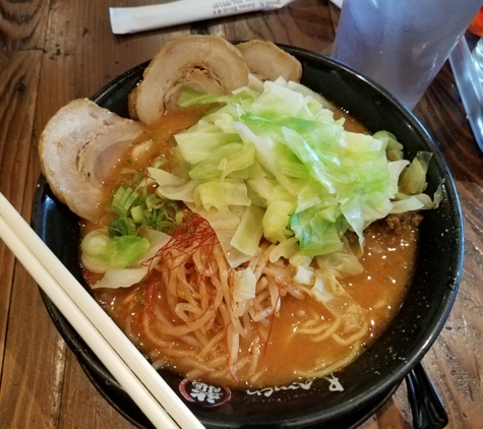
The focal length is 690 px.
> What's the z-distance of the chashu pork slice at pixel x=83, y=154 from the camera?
36.0 cm
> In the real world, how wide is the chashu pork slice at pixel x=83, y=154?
5.5 cm
